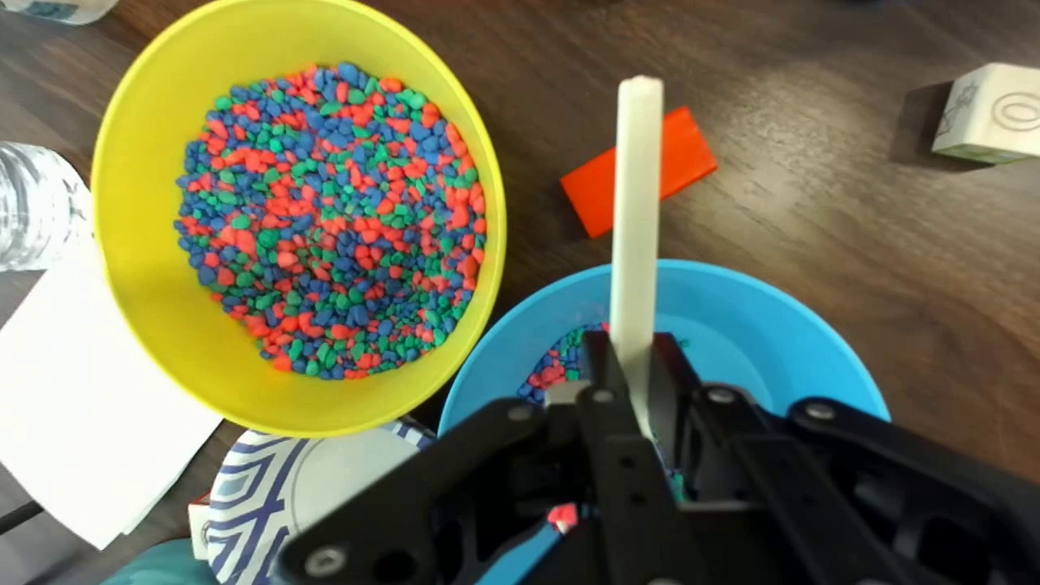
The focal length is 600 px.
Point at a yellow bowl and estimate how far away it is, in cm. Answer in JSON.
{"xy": [134, 187], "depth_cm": 25.7}
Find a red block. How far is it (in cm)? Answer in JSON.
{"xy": [686, 158], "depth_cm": 24.5}
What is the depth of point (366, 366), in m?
0.274
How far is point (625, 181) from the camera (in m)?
0.150
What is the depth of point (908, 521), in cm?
10.5
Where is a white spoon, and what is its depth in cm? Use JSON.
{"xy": [638, 203], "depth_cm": 15.1}
